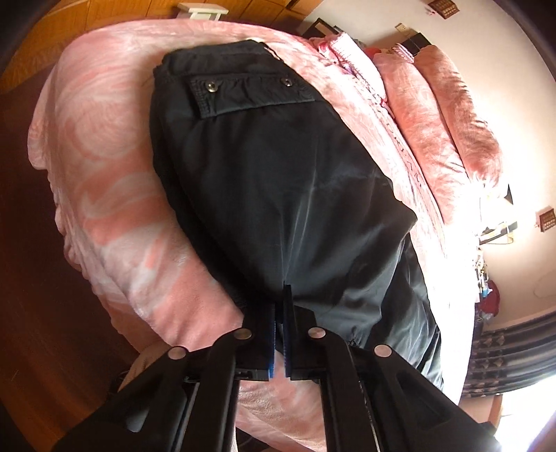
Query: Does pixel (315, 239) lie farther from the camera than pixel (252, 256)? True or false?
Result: True.
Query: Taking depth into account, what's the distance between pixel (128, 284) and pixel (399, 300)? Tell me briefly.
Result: Estimated: 24.2 cm.
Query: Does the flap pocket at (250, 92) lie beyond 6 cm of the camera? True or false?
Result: True.
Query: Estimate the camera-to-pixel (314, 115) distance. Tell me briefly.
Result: I'd estimate 16.7 cm.
